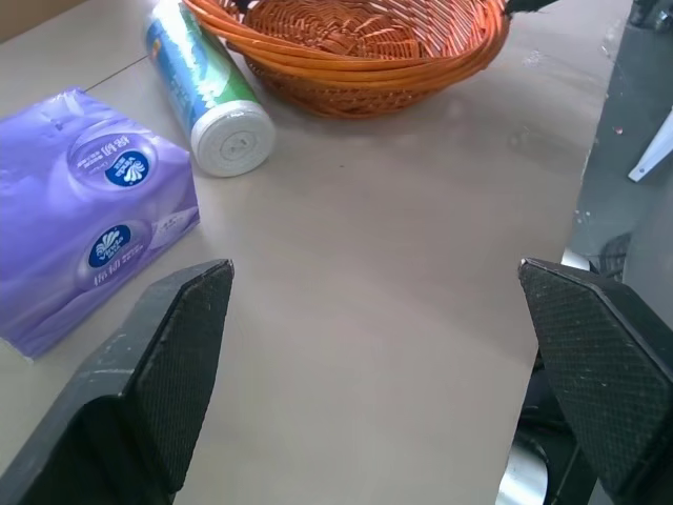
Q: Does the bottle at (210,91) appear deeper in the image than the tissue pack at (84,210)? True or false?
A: True.
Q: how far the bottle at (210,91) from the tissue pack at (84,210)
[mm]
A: 121 mm.
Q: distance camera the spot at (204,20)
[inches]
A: 11.4 in.
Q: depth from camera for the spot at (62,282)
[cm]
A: 19.1 cm.
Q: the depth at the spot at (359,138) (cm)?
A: 33.3 cm.
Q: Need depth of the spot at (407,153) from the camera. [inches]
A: 13.0 in.
